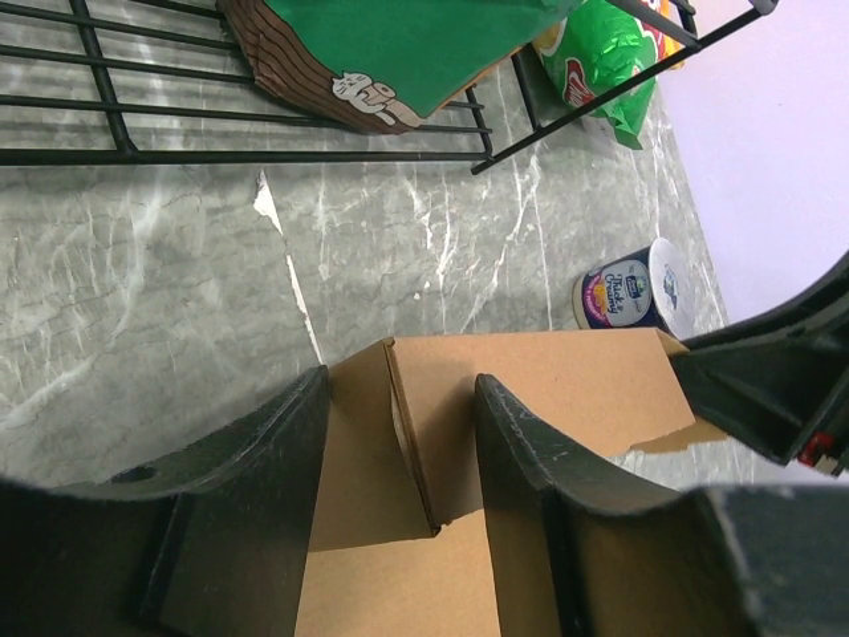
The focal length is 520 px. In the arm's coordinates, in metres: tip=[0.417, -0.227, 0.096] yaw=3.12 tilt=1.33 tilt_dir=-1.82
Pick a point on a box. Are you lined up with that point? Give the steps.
Box: pixel (399, 477)
Going straight down, the gripper lands at: (402, 383)
Error right in the image ≈ -0.002 m
Error up in the image ≈ -0.026 m
Image right, in the arm's axes = (cos(yaw), sin(yaw)) = (cos(3.12), sin(3.12)) = (-1.000, 0.022)
Image up, in the arm's axes = (-sin(yaw), cos(yaw)) = (-0.022, -1.000)
Move = error right × image right + error up × image up = -0.002 × (-1.000, 0.022) + (-0.026) × (-0.022, -1.000) = (0.003, 0.026) m
Target = tip + move = (0.417, -0.227) + (0.003, 0.026) = (0.420, -0.201) m
Length of the move = √(0.003² + 0.026²) = 0.026 m
Lined up (within 0.02 m)? 0.026 ≥ 0.02, so no
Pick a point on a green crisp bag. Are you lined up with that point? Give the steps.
Green crisp bag: pixel (593, 49)
Going straight down, the gripper lands at: (402, 383)
Error right in the image ≈ 0.154 m
Error up in the image ≈ 0.247 m
Image right, in the arm's axes = (cos(yaw), sin(yaw)) = (cos(3.12), sin(3.12)) = (-1.000, 0.022)
Image up, in the arm's axes = (-sin(yaw), cos(yaw)) = (-0.022, -1.000)
Move = error right × image right + error up × image up = 0.154 × (-1.000, 0.022) + 0.247 × (-0.022, -1.000) = (-0.159, -0.244) m
Target = tip + move = (0.417, -0.227) + (-0.159, -0.244) = (0.258, -0.471) m
Length of the move = √((-0.159)² + (-0.244)²) = 0.291 m
Lined up (within 0.02 m)? 0.291 ≥ 0.02, so no
